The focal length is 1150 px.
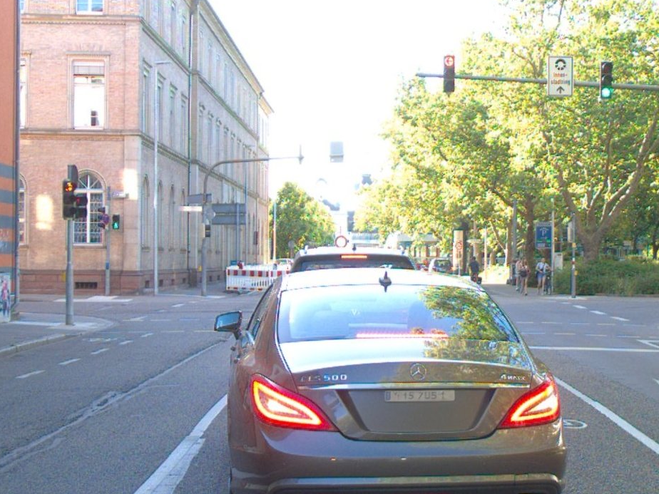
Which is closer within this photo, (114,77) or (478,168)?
(114,77)

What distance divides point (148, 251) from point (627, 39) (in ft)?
67.9

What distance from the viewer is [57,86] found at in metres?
44.8

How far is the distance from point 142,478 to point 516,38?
43816 mm

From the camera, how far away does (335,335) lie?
6.08m

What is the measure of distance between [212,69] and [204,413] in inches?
2087

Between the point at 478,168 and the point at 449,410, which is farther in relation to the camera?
the point at 478,168

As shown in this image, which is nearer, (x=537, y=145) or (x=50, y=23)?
(x=50, y=23)

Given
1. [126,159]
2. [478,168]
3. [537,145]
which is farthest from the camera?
[478,168]

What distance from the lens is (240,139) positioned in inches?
2970

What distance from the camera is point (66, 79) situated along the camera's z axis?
147 ft

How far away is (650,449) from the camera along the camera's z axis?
30.5ft

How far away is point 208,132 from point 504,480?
56639 millimetres

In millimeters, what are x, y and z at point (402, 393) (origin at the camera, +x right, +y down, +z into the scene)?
(359, 689, 5649)

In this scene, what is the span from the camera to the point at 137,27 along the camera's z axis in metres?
44.6

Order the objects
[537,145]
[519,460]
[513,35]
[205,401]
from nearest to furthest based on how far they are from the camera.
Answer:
1. [519,460]
2. [205,401]
3. [513,35]
4. [537,145]

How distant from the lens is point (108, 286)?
4433 centimetres

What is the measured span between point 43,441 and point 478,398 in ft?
18.5

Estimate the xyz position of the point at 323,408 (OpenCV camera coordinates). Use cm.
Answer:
(-3, 76, 569)

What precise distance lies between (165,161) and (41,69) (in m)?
7.39

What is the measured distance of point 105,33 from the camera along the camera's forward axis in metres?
44.8

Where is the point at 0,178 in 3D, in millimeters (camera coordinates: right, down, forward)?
(-7426, -1470, 26542)

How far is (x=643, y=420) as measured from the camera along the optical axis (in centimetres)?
1096
